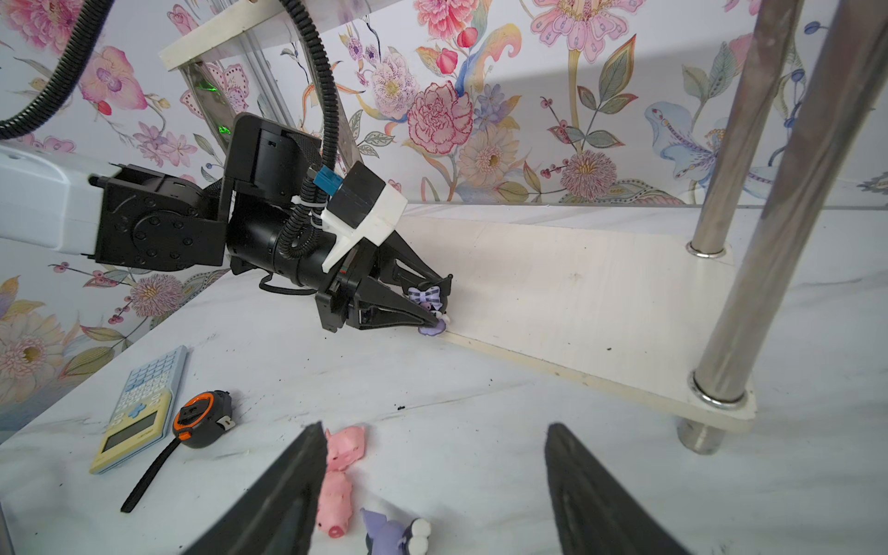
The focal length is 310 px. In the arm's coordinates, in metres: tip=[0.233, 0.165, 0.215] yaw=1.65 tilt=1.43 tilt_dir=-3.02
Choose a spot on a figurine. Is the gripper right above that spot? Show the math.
Figurine: at (429, 297)
Where the gripper would land: below the image
Error right in the image ≈ -0.024 m
Error up in the image ≈ 0.167 m
Image right, in the arm's axes = (cos(yaw), sin(yaw)) = (cos(1.65), sin(1.65)) = (-0.079, 0.997)
Image up, in the arm's axes = (-sin(yaw), cos(yaw)) = (-0.997, -0.079)
Move = error right × image right + error up × image up = -0.024 × (-0.079, 0.997) + 0.167 × (-0.997, -0.079) = (-0.165, -0.037) m
Target = tip + move = (0.233, 0.165) + (-0.165, -0.037) = (0.068, 0.128) m
Distance to move = √((-0.165)² + (-0.037)²) = 0.169 m
Lined up (within 0.02 m)? 0.169 ≥ 0.02, so no
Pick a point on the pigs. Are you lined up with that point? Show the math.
Pigs: at (343, 449)
Where the gripper would land: below the image
Error right in the image ≈ -0.133 m
Error up in the image ≈ 0.098 m
Image right, in the arm's axes = (cos(yaw), sin(yaw)) = (cos(1.65), sin(1.65)) = (-0.079, 0.997)
Image up, in the arm's axes = (-sin(yaw), cos(yaw)) = (-0.997, -0.079)
Move = error right × image right + error up × image up = -0.133 × (-0.079, 0.997) + 0.098 × (-0.997, -0.079) = (-0.087, -0.140) m
Target = tip + move = (0.233, 0.165) + (-0.087, -0.140) = (0.146, 0.025) m
Distance to move = √((-0.087)² + (-0.140)²) = 0.165 m
Lined up (within 0.02 m)? 0.165 ≥ 0.02, so no
